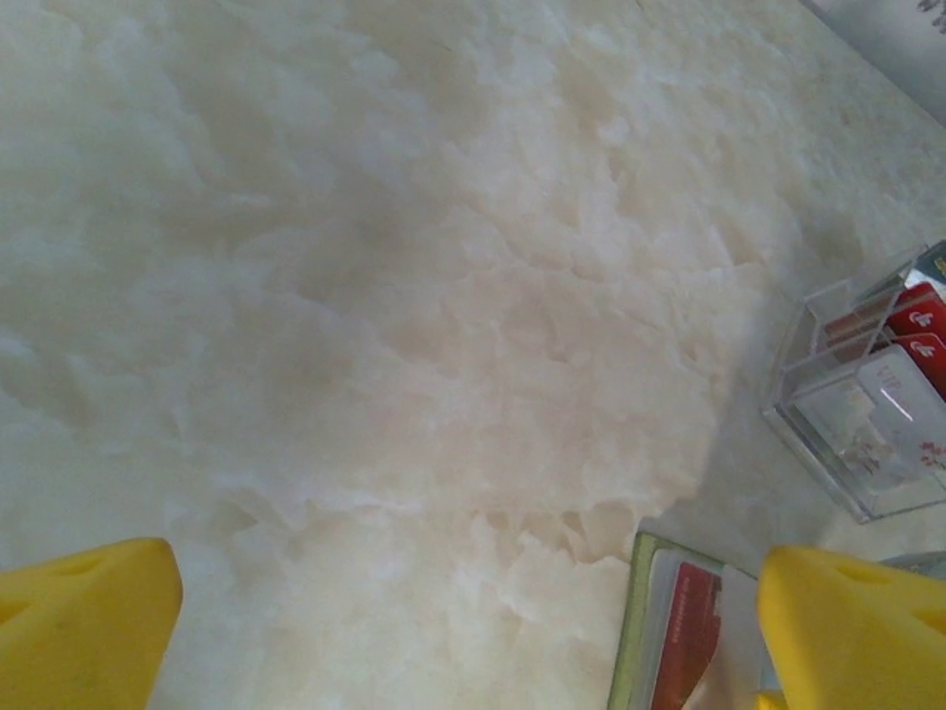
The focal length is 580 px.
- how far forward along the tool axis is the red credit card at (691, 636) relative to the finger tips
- 4.0 in
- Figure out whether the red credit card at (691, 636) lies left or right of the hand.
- right
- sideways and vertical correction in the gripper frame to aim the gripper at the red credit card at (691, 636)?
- right: 3.8 in, down: 5.6 in
